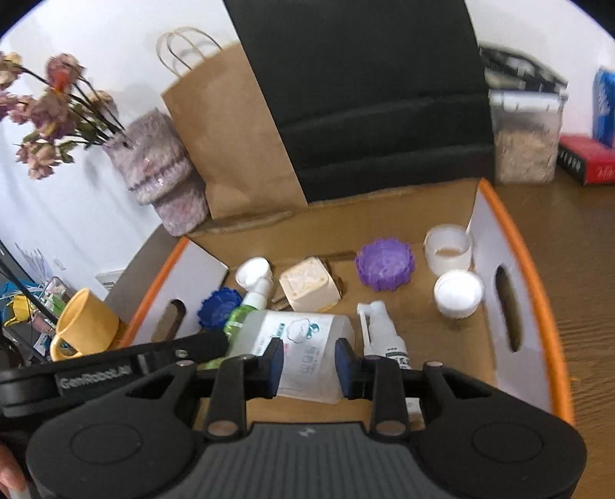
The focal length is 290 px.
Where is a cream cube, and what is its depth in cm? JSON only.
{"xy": [309, 290], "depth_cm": 24.6}
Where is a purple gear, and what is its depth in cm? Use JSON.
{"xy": [384, 263], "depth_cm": 25.1}
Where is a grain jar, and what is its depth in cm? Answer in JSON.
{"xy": [525, 142], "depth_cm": 24.1}
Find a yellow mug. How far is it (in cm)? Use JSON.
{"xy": [83, 330], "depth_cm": 32.4}
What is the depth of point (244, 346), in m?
0.211
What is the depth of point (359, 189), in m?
0.351
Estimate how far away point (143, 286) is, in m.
0.440
